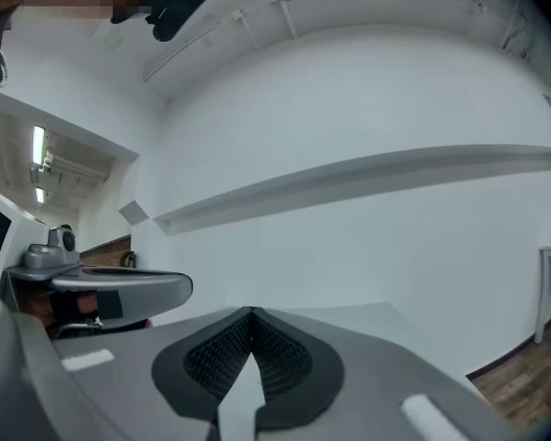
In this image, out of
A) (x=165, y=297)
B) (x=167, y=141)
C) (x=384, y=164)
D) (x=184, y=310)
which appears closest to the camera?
(x=165, y=297)

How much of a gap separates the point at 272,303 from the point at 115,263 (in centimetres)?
244.1

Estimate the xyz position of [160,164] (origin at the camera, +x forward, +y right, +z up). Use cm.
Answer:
(127.6, -111.5, 57.6)

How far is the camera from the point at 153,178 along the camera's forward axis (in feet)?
3.987

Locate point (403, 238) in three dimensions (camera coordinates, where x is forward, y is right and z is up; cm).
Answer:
(74.9, 70.4, -8.6)

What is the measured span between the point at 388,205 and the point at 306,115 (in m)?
0.717

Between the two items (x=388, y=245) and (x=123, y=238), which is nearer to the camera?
(x=388, y=245)

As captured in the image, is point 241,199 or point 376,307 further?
point 241,199

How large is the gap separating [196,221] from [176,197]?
25.0cm

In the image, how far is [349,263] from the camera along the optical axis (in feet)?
2.685

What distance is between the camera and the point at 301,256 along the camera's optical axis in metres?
0.904

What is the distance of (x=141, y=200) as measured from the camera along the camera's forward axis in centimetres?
107.0

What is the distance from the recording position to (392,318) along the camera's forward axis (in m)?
0.615

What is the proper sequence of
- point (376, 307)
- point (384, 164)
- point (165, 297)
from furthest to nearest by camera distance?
point (384, 164) > point (376, 307) > point (165, 297)

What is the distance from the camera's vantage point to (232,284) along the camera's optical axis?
39.30 inches

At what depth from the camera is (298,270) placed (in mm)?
893

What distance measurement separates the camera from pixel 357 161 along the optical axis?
0.775 meters

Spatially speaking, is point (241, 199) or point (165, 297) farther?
point (241, 199)

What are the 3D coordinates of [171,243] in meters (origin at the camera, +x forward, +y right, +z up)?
(1.246, -0.944, -0.202)

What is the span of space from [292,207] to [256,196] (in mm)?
267

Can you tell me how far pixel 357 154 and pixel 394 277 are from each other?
678 millimetres

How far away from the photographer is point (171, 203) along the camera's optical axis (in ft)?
3.622

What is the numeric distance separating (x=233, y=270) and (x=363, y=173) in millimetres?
1034
